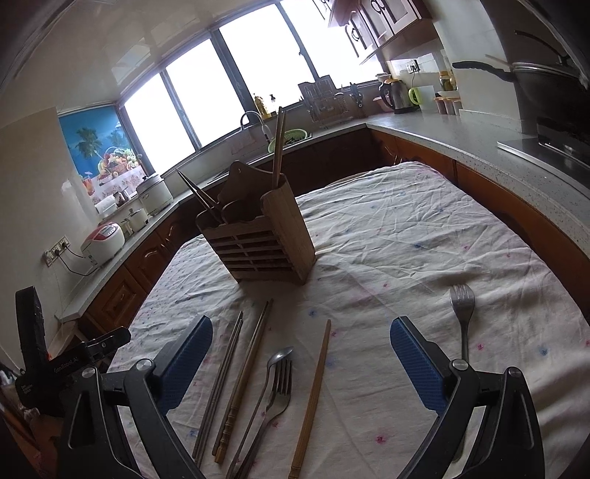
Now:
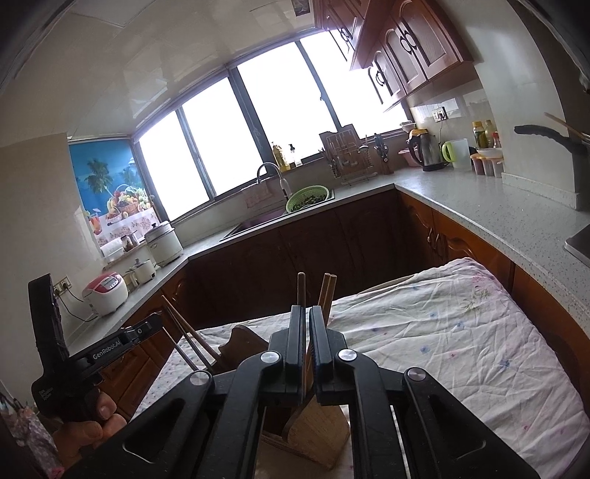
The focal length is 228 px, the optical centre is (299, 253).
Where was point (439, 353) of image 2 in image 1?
[384, 207]
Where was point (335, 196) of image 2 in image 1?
[312, 136]
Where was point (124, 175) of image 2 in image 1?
[112, 139]
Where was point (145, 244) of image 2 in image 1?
[136, 198]
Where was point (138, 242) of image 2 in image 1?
[130, 197]
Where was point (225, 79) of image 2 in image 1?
[207, 41]
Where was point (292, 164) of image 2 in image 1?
[273, 112]
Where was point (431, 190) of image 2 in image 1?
[397, 124]
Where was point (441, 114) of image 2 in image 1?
[413, 66]
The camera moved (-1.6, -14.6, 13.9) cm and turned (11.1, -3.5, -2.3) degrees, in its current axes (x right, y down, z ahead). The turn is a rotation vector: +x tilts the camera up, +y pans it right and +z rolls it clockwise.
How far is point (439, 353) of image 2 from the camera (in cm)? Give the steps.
Match in image 1: (384, 207)
Lens distortion: too large to triangulate
Depth by eye: about 25.9 cm
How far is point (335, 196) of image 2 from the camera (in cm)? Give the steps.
Match in image 1: (312, 136)
Lens distortion: too large to triangulate
Depth by eye: about 134.2 cm
